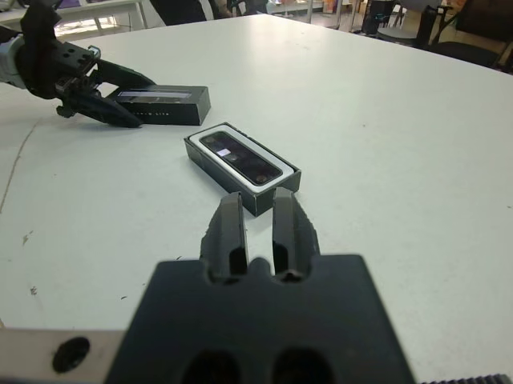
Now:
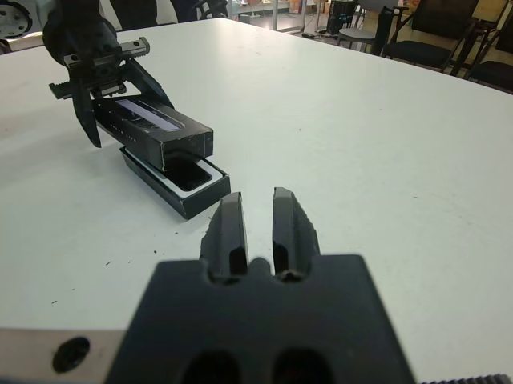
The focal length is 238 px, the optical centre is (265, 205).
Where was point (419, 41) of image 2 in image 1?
[463, 42]
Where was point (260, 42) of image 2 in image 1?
[304, 38]
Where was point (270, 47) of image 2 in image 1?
[315, 42]
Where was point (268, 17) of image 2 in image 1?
[302, 16]
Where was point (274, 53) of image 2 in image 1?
[320, 48]
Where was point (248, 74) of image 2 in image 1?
[295, 68]
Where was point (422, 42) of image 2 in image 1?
[467, 43]
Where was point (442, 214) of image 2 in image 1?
out of view
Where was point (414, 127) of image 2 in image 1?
[489, 130]
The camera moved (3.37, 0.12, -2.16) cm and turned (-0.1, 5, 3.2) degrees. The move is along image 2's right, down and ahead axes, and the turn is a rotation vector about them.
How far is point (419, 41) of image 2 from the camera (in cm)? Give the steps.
Same point in image 1: (463, 42)
Lens distortion: too large to triangulate
Depth: about 198.3 cm
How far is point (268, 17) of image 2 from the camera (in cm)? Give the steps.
Same point in image 1: (302, 16)
Lens distortion: small
With the camera's turn undone = (302, 16) rotated by (0.1, -5, -3.2) degrees = (270, 16)
Disparity in x = 270 - 268 = 2 px, too small to triangulate
Depth: about 364.4 cm
